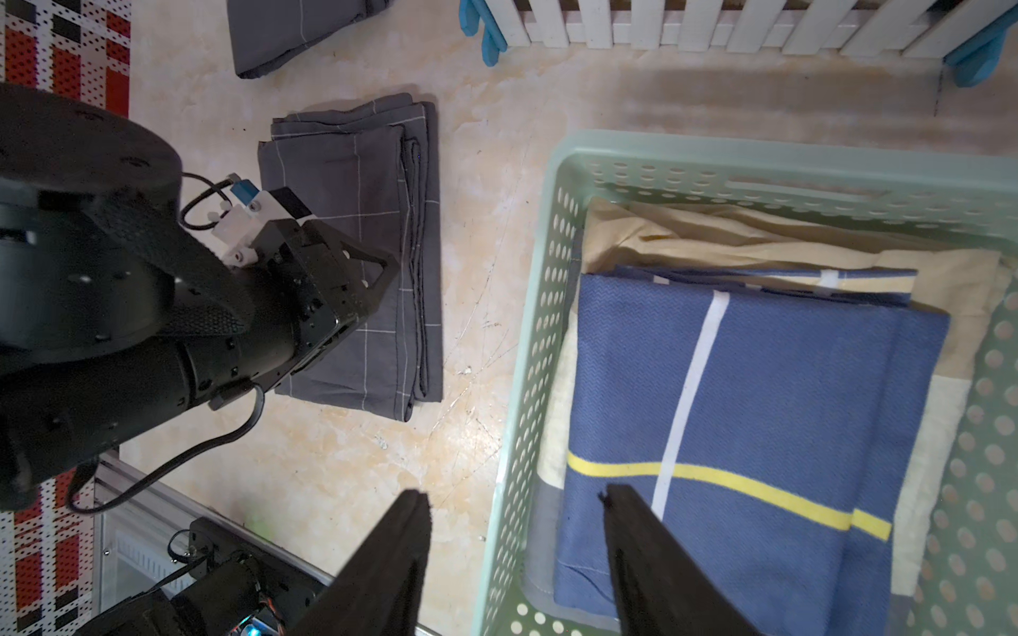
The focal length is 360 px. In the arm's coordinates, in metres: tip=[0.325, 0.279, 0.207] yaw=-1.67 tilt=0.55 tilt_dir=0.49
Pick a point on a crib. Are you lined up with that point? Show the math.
Crib: pixel (899, 27)
Spot straight below the gripper: (576, 406)
Error right in the picture ≈ 0.162 m
Error up in the picture ≈ 0.193 m
Picture right, in the arm's axes = (cos(yaw), sin(yaw)) = (cos(-1.67), sin(-1.67)) = (-0.099, -0.995)
Picture up, in the arm's axes = (-sin(yaw), cos(yaw)) = (0.995, -0.099)
Move = error right · picture right + error up · picture up = 0.162 · (-0.099, -0.995) + 0.193 · (0.995, -0.099) = (0.176, -0.180) m
Goal = tip + move = (0.325, 0.279) + (0.176, -0.180) = (0.501, 0.099) m
Length of the move = √(0.176² + (-0.180)²) = 0.252 m
Lined up (within 0.02 m)? 0.252 ≥ 0.02, so no
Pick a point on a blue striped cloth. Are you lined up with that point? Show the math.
Blue striped cloth: pixel (811, 391)
Spot straight below the gripper: (576, 406)
Error right in the picture ≈ 0.119 m
Error up in the picture ≈ 0.014 m
Picture right, in the arm's axes = (cos(yaw), sin(yaw)) = (cos(-1.67), sin(-1.67)) = (-0.099, -0.995)
Picture up, in the arm's axes = (-sin(yaw), cos(yaw)) = (0.995, -0.099)
Move = error right · picture right + error up · picture up = 0.119 · (-0.099, -0.995) + 0.014 · (0.995, -0.099) = (0.002, -0.120) m
Goal = tip + move = (0.325, 0.279) + (0.002, -0.120) = (0.327, 0.159) m
Length of the move = √(0.002² + (-0.120)²) = 0.120 m
Lined up (within 0.02 m)? 0.120 ≥ 0.02, so no
